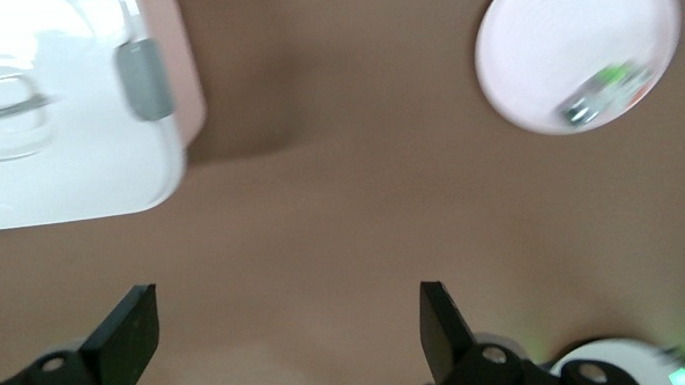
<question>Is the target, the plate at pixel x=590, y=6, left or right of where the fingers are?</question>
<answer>Right.</answer>
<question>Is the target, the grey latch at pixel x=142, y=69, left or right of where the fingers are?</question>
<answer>Left.</answer>
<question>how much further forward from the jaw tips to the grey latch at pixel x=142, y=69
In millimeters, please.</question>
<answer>212 millimeters.</answer>
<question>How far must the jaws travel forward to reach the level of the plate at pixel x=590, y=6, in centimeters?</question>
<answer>29.7 centimeters.</answer>
